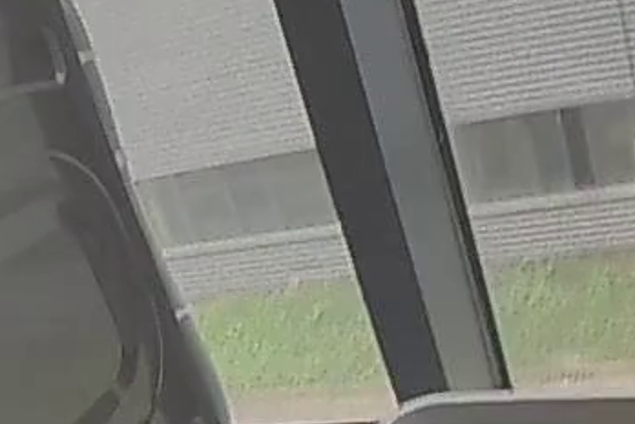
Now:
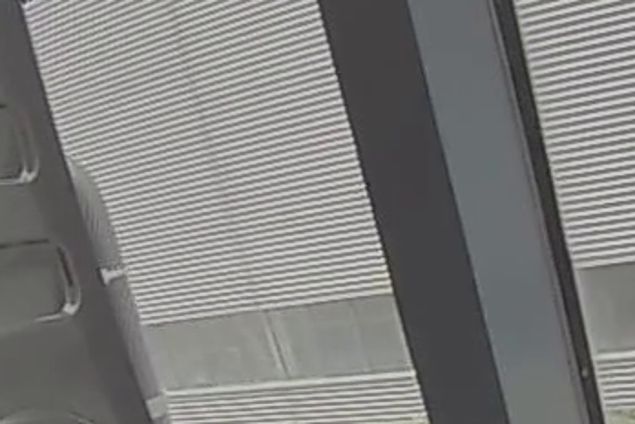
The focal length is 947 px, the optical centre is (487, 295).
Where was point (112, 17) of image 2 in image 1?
out of view
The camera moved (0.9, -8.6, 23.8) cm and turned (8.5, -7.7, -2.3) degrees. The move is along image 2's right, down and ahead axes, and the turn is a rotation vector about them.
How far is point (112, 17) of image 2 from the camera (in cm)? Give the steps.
In image 1: out of view, so can't triangulate
Estimated depth ~ 81.2 cm
